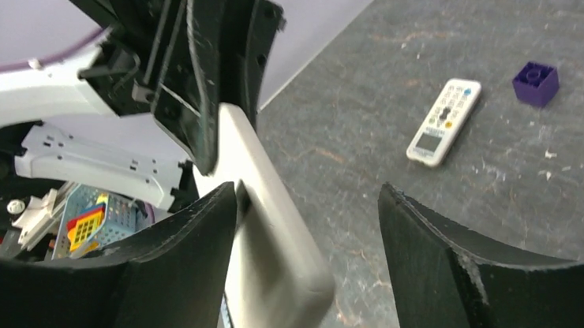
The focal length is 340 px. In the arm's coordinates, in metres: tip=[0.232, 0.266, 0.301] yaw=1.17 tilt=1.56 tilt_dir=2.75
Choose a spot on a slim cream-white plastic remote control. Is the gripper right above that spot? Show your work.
Slim cream-white plastic remote control: pixel (432, 142)
Where the gripper would land: (472, 317)
Offset right in the picture ≈ 0.013 m (measured parallel to the ground, though from here the point appears left of the landing spot)
Offset up in the picture ≈ 0.203 m
Picture right, in the arm's axes = (cos(yaw), sin(yaw)) = (cos(1.17), sin(1.17)) = (0.390, 0.921)
Picture up, in the arm's axes = (-sin(yaw), cos(yaw)) = (-0.921, 0.390)
Move = offset right * picture right + offset up * picture up = 0.013 * (0.390, 0.921) + 0.203 * (-0.921, 0.390) = (-0.182, 0.091) m
Goal = tip + move = (0.232, 0.266) + (-0.182, 0.091) = (0.050, 0.357) m
Length of the move = sqrt((-0.182)^2 + 0.091^2) = 0.203 m
Lined up (within 0.02 m)? 0.203 >= 0.02, so no
